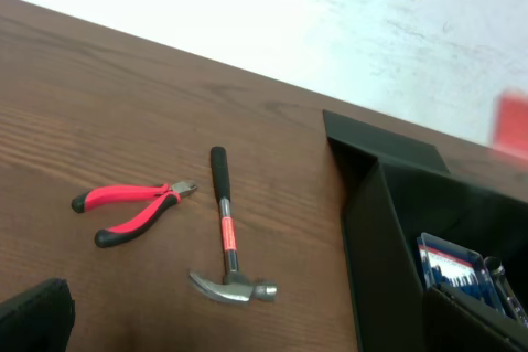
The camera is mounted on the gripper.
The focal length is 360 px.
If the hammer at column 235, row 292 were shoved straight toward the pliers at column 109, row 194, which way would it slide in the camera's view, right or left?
left
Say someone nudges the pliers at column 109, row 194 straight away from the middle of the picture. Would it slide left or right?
left
